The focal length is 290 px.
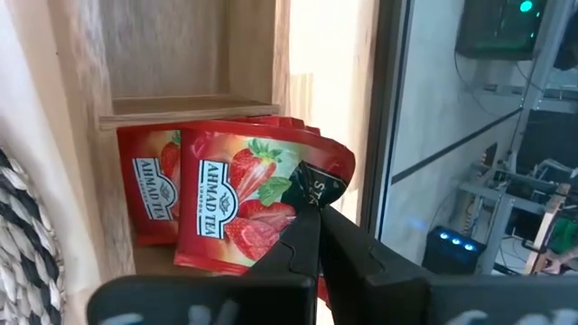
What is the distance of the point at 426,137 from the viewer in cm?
230.1

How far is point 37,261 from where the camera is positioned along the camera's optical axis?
0.12 m

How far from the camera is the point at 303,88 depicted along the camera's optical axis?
0.20 metres

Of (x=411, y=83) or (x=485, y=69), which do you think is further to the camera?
(x=485, y=69)

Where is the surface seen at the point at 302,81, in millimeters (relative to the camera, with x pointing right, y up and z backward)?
(9, 56, -202)

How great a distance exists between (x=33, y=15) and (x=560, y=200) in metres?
3.43

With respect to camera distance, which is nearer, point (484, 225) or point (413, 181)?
point (413, 181)

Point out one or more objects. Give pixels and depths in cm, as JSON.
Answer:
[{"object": "wooden tray", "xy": [163, 54], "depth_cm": 13.2}]

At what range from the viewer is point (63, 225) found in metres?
0.13

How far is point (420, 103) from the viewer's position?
81.37 inches

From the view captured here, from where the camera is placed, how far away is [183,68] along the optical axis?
140mm

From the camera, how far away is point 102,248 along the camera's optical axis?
141mm

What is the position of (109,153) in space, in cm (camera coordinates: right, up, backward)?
(-5.8, 0.3, -9.5)

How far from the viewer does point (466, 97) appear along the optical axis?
2597 millimetres

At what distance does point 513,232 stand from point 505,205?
322mm

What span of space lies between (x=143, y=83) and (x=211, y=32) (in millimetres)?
41

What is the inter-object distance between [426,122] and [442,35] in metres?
0.61

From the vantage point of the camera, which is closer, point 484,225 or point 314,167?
point 314,167
